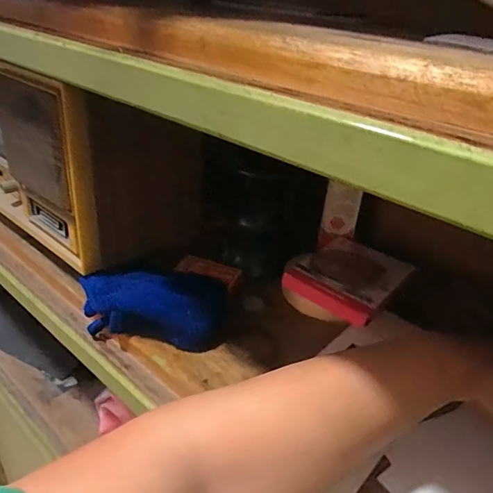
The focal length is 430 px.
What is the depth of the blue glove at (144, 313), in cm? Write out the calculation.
Edge pixels: (84, 301), (225, 316)
Real span ~ 13.7 cm
Span in the image = sqrt((225 - 84)**2 + (316 - 301)**2) = 142 px
Distance from the camera = focal length * real span / span in the image = 430 * 13.7 / 142 = 41.5 cm
